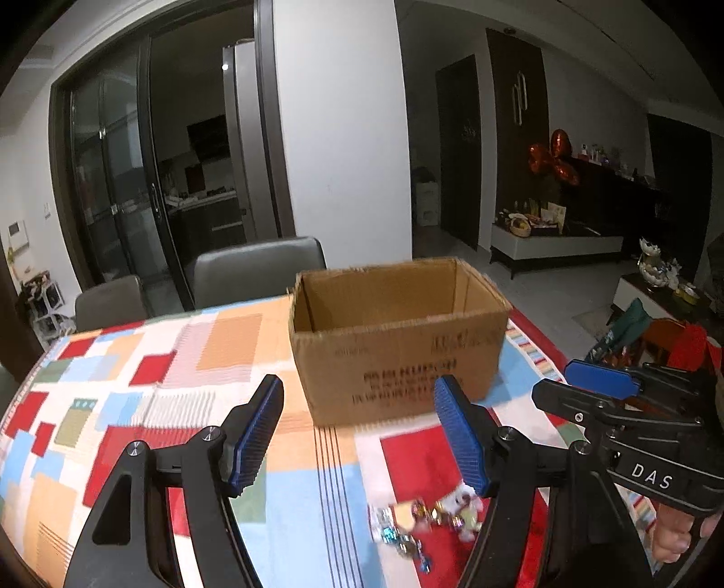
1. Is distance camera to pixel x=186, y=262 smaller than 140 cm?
No.
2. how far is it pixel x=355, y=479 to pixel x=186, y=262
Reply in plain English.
The distance from pixel x=355, y=479 to pixel x=186, y=262 is 353.9 cm.
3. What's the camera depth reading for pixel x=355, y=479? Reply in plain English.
The z-distance from the camera to pixel x=355, y=479 is 26.9 cm.
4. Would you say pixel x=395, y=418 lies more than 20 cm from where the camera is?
Yes.
